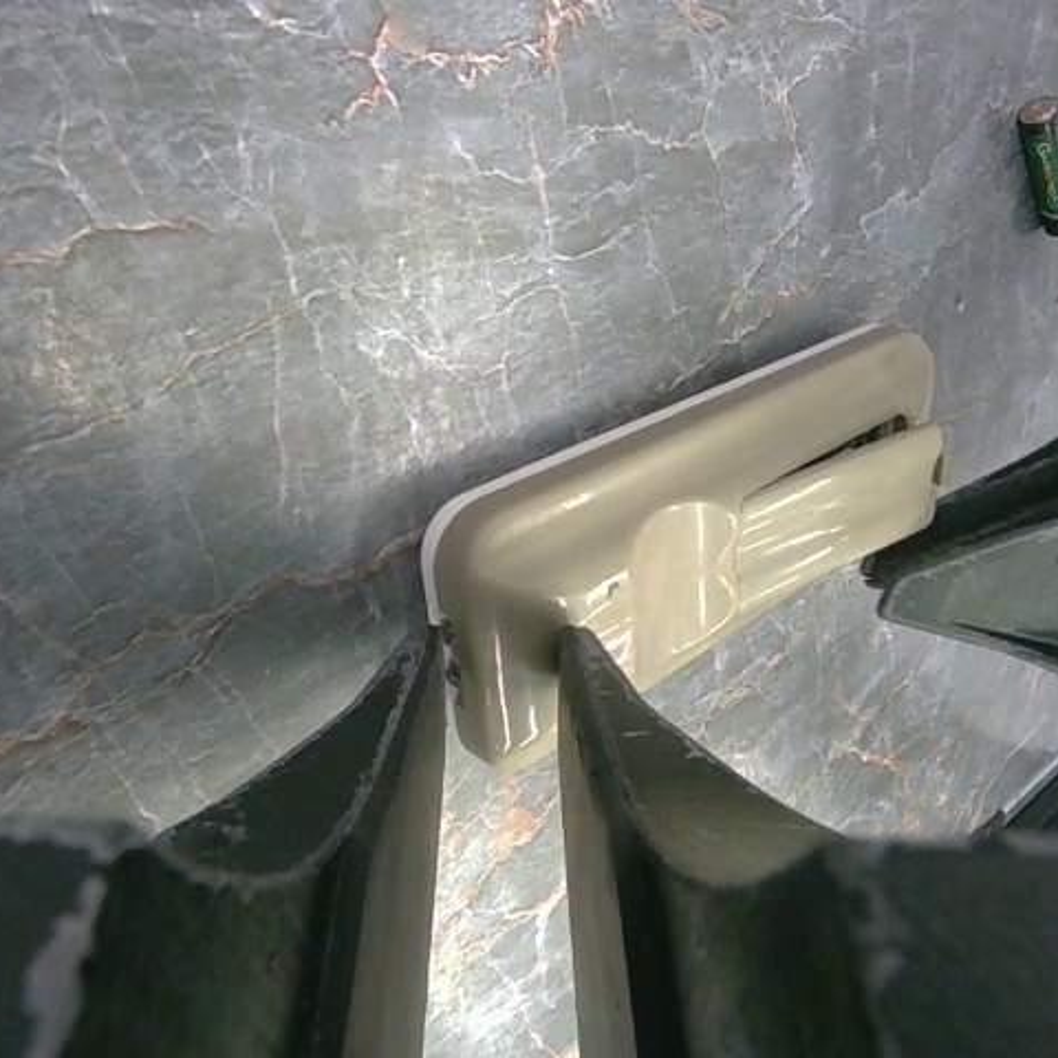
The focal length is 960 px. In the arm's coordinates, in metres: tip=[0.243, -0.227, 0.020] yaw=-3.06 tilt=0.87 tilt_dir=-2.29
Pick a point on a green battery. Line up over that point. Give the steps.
Green battery: at (1043, 137)
Where the gripper would land: (498, 650)
Error right in the picture ≈ 0.193 m
Error up in the picture ≈ 0.085 m
Picture right, in the arm's axes = (cos(yaw), sin(yaw)) = (cos(-3.06), sin(-3.06)) = (-0.997, -0.082)
Picture up, in the arm's axes = (-sin(yaw), cos(yaw)) = (0.082, -0.997)
Move = error right · picture right + error up · picture up = 0.193 · (-0.997, -0.082) + 0.085 · (0.082, -0.997) = (-0.185, -0.101) m
New position = tip + move = (0.243, -0.227) + (-0.185, -0.101) = (0.058, -0.328) m
Distance to move = √((-0.185)² + (-0.101)²) = 0.211 m
Lined up before the move (within 0.02 m)? 0.211 ≥ 0.02, so no
